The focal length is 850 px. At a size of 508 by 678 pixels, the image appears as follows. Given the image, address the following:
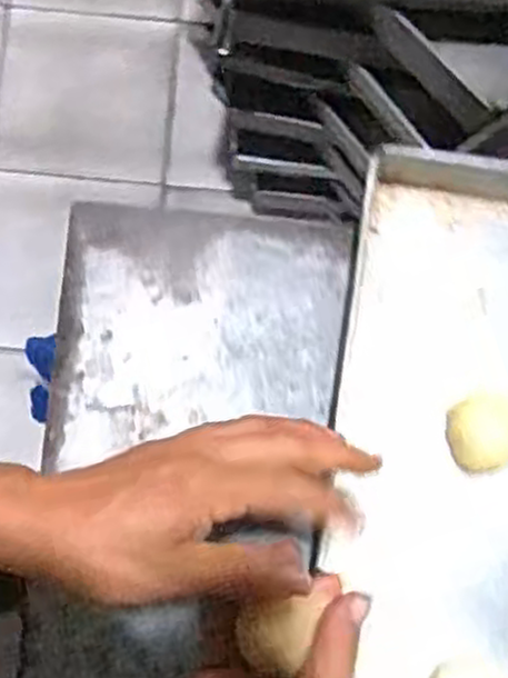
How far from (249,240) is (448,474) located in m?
0.224

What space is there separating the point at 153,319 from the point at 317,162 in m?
0.623

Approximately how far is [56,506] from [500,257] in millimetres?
406

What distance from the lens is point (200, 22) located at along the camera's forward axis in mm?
1435

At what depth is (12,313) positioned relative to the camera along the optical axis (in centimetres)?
132.8

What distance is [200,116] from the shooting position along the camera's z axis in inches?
54.91

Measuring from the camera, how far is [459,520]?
62.1 centimetres

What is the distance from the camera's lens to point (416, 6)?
77.1cm

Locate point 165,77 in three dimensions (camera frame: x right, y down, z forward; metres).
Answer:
(-0.153, -0.445, 1.414)

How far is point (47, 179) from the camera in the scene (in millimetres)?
1378

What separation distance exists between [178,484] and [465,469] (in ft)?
1.024

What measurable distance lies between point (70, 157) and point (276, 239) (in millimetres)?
845

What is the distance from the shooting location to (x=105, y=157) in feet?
4.536

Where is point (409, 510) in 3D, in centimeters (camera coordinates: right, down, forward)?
(11.0, 12.3, 61.9)

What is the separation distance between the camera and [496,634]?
602 mm

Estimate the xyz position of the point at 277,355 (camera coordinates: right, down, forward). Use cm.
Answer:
(1.6, 1.1, 62.0)

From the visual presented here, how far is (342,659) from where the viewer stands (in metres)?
0.375
